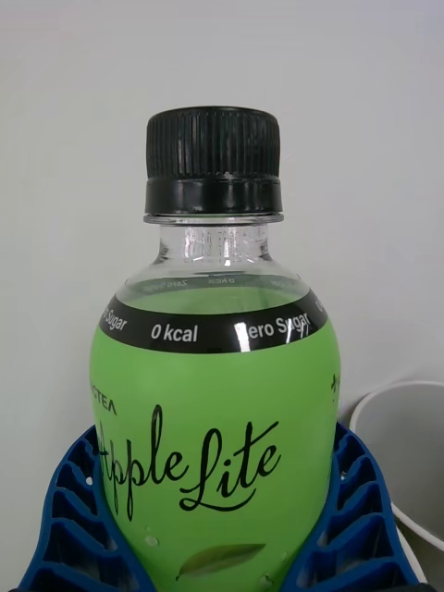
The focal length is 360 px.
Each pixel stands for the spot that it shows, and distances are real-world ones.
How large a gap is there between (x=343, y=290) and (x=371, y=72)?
0.18m

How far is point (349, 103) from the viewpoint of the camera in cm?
29.5

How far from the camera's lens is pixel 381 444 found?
0.40 metres

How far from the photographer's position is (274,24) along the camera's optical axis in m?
0.27

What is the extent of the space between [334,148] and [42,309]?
10.27 inches

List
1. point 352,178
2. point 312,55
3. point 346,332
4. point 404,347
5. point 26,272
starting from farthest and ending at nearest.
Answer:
1. point 404,347
2. point 346,332
3. point 352,178
4. point 312,55
5. point 26,272

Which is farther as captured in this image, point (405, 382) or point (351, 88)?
point (405, 382)

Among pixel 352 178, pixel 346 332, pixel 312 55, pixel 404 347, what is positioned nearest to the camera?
pixel 312 55

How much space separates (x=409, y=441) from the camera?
16.33 inches

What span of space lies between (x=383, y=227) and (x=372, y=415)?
0.20 m

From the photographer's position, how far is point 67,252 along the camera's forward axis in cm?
25.3

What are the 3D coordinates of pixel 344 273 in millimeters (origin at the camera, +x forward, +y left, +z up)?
(339, -116, 23)

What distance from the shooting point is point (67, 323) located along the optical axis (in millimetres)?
261

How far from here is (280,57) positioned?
0.885 feet

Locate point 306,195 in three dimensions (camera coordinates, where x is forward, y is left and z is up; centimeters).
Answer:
(30.1, -7.1, 8.5)

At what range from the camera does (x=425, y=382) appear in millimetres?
406

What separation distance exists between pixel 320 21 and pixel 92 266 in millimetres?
252

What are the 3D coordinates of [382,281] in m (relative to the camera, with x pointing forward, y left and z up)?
(0.362, -0.162, 0.016)

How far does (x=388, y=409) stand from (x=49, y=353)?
35.2 centimetres

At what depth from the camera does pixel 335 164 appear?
0.998ft

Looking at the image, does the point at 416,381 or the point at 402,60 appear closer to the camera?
the point at 402,60

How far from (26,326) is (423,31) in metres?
0.39

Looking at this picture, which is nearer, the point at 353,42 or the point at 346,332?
the point at 353,42
